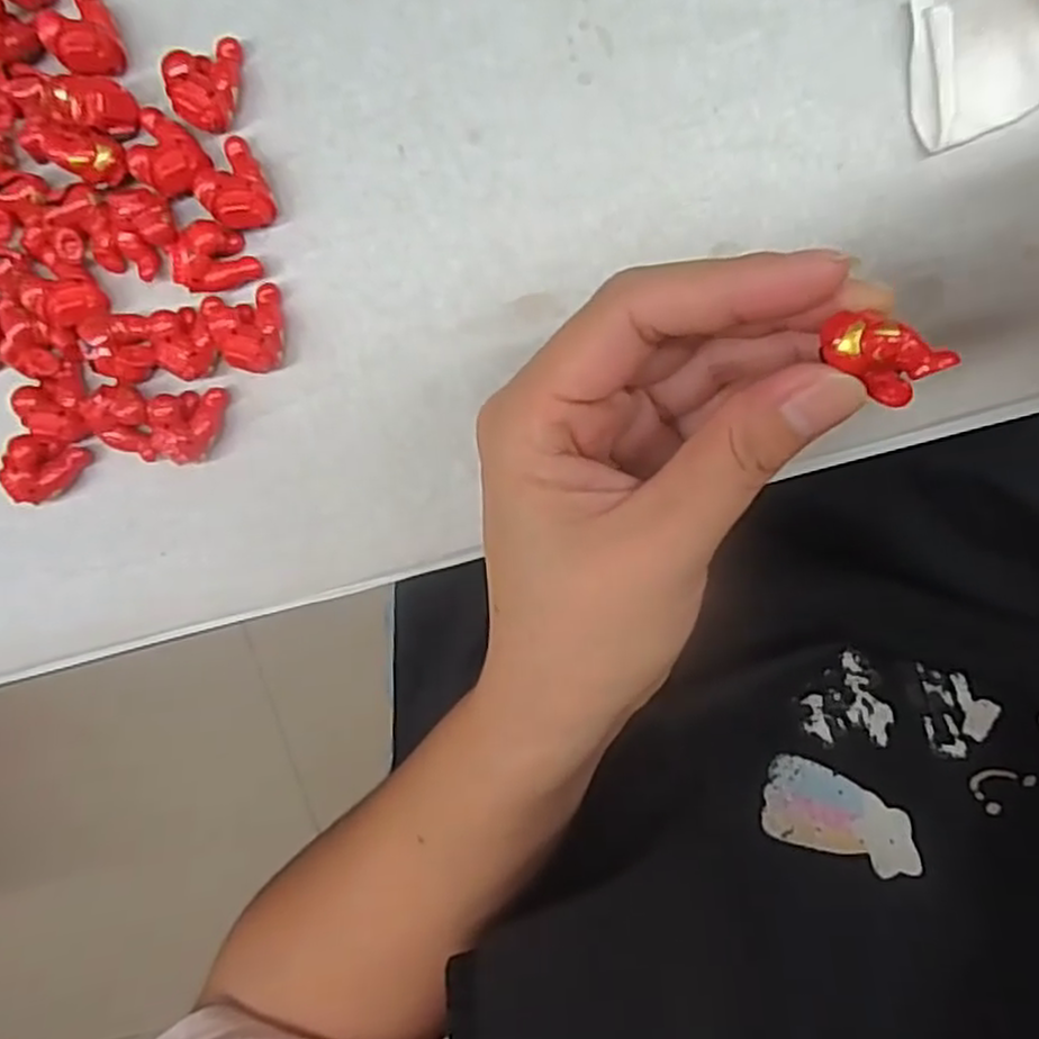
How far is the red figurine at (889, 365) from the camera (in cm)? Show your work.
Opposite edges: (820, 332), (960, 361)
True span ≈ 2.7 cm
Span in pixels = √((960 − 820)² + (361 − 332)²) = 143 px
Focal length ≈ 810 px
Depth = focal length × true span ÷ span in pixels = 810 × 2.7 ÷ 143 = 15.3 cm
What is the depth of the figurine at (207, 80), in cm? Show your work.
Opposite edges: (223, 38), (223, 133)
True span ≈ 2.6 cm
Span in pixels = 133 − 38 = 95 px
Depth = focal length × true span ÷ span in pixels = 810 × 2.6 ÷ 95 = 22.2 cm
